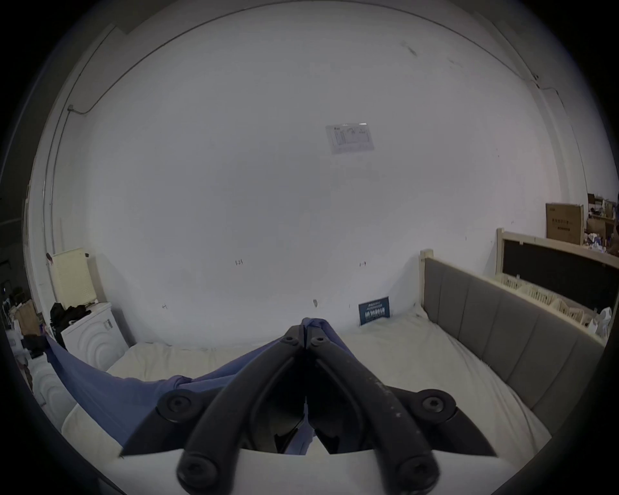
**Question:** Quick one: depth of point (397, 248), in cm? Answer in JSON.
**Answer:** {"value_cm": 88.1}

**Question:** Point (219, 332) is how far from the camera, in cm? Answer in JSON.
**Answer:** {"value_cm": 91.9}

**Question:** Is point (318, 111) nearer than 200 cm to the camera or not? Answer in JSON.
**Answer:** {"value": true}

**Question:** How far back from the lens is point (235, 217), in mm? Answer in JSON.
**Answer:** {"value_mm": 836}

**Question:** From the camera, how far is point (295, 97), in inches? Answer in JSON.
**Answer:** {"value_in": 29.4}

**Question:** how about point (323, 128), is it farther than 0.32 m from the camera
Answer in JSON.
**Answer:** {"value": true}

